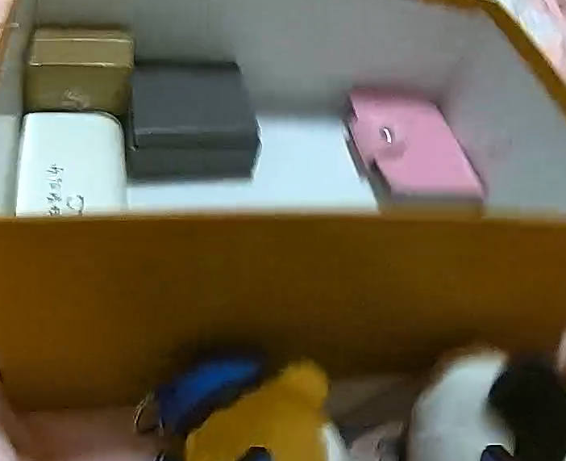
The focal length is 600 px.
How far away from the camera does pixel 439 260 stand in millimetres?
221

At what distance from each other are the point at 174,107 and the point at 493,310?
20.6 centimetres

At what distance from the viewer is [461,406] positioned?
20.1cm

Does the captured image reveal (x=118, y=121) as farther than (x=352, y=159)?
No

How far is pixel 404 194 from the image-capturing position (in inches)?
14.30

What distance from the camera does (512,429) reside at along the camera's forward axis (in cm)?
19.1

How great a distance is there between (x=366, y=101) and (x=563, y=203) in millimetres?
158

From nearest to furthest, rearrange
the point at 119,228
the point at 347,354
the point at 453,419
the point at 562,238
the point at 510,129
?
the point at 119,228 → the point at 453,419 → the point at 562,238 → the point at 347,354 → the point at 510,129

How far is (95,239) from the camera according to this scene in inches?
6.76

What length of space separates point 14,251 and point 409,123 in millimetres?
303

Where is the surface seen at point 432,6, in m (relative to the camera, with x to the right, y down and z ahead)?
(0.094, -0.152, 0.377)

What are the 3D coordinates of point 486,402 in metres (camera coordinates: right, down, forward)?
(0.071, 0.060, 0.198)

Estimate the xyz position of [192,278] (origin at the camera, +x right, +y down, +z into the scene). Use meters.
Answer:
(-0.030, 0.015, 0.196)

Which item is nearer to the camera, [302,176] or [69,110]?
[69,110]

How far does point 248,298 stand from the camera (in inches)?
8.32

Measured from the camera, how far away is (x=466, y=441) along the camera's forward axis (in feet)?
0.635

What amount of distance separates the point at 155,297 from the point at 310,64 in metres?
0.246

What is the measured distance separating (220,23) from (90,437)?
0.248m

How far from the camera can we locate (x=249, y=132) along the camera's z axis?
0.341 metres

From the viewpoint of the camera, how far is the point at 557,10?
0.735 m

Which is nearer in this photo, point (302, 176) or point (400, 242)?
point (400, 242)

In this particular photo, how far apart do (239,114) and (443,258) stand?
0.565 feet

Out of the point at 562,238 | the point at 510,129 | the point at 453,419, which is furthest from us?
the point at 510,129
